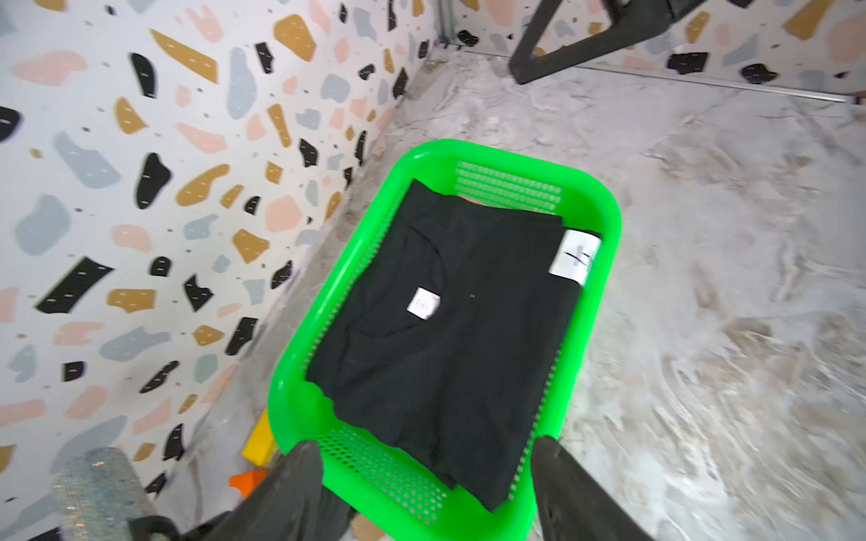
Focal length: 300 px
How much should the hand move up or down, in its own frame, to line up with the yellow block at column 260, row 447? It's 0.246 m down in the gripper's frame.
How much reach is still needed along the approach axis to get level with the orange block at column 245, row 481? Looks like 0.151 m.
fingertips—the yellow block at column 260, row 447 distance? approx 0.364 m
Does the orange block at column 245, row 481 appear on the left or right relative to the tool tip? I'm going with left.
